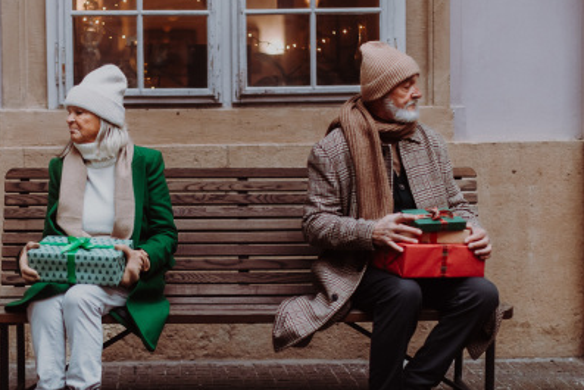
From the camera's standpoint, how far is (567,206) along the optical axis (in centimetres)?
593

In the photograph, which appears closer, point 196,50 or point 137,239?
point 137,239

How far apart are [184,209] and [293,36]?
1472 mm

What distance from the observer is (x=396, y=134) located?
15.3 ft

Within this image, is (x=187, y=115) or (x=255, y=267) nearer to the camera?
(x=255, y=267)

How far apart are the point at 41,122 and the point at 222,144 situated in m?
1.04

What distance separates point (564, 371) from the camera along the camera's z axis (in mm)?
5763

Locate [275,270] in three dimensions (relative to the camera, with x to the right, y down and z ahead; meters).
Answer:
(-0.08, 0.36, 4.95)

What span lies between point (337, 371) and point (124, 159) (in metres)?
1.93

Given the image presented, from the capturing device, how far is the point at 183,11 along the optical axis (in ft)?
19.3

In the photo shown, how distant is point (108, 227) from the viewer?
14.9 ft

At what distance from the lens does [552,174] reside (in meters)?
5.90

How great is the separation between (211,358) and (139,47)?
1.85 m

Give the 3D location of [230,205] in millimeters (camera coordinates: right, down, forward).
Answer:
(-308, 51, 5058)

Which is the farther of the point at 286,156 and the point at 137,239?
the point at 286,156

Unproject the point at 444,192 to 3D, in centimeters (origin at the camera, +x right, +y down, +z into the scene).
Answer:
(71, -1, 474)

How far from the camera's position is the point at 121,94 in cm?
457

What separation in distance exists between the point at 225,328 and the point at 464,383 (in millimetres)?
1404

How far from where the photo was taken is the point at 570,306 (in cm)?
598

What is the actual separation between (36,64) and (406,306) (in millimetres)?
2739

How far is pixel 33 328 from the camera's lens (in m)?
4.29
